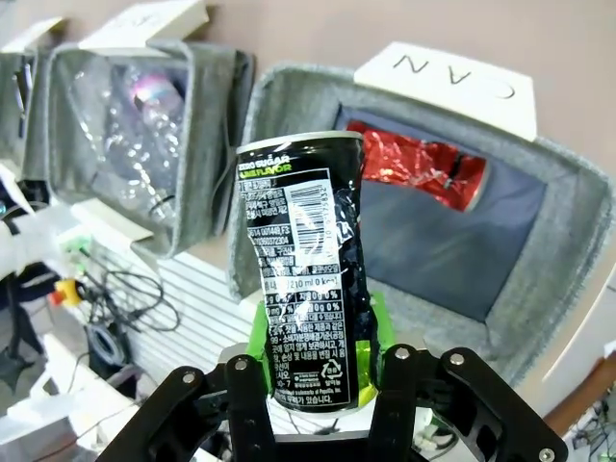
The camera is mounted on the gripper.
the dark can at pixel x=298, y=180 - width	1.4 inches
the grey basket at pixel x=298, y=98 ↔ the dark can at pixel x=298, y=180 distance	8.4 inches
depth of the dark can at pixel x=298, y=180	4.6 inches
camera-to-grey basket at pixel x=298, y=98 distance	11.8 inches
